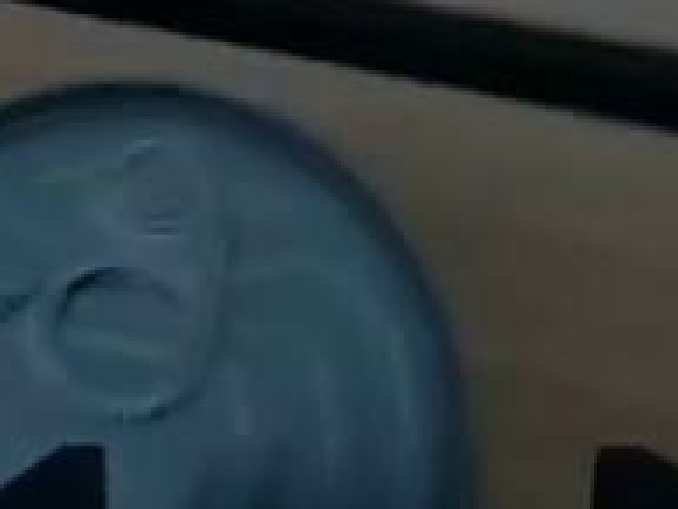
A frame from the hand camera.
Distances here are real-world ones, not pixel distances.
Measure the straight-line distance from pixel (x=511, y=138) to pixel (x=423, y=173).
~0.013 metres
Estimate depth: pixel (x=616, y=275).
0.156 metres from the camera.
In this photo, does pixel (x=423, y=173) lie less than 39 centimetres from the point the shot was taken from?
yes
